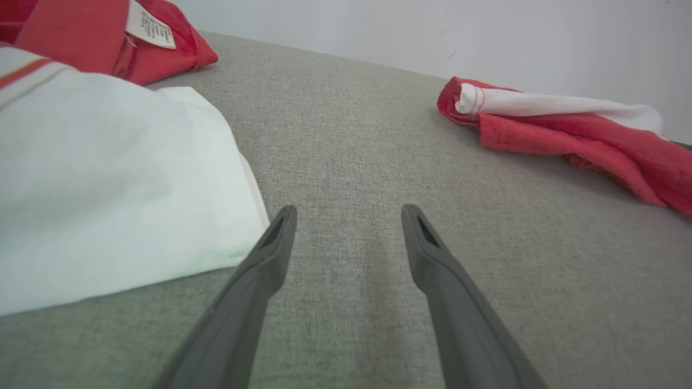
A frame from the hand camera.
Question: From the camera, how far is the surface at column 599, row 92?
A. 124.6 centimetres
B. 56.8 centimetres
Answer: B.

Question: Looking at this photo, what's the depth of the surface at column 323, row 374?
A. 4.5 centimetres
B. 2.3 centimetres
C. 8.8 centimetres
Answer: C.

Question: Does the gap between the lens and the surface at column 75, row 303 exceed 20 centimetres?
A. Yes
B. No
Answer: B.

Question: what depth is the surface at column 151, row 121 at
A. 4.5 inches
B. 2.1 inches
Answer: A.

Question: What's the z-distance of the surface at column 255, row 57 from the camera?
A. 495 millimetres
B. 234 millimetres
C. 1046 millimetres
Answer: B.

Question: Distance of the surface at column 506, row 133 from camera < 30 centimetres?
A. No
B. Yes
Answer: B.

